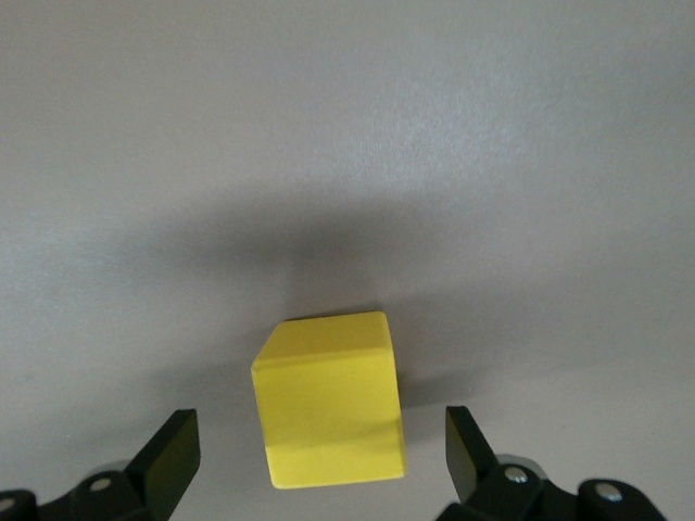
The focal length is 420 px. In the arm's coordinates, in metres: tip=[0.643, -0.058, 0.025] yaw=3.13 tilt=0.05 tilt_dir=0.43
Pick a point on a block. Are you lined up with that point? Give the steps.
Block: at (321, 371)
Going straight down, the gripper lands at: (322, 415)
Offset right in the image ≈ 0.002 m
Offset up in the image ≈ 0.023 m
Image right, in the arm's axes = (cos(yaw), sin(yaw)) = (cos(3.13), sin(3.13)) = (-1.000, 0.012)
Image up, in the arm's axes = (-sin(yaw), cos(yaw)) = (-0.012, -1.000)
Move = offset right × image right + offset up × image up = 0.002 × (-1.000, 0.012) + 0.023 × (-0.012, -1.000) = (-0.002, -0.023) m
Target = tip + move = (0.643, -0.058) + (-0.002, -0.023) = (0.641, -0.081) m
Distance to move = √((-0.002)² + (-0.023)²) = 0.023 m
Lined up (within 0.02 m)? 0.023 ≥ 0.02, so no
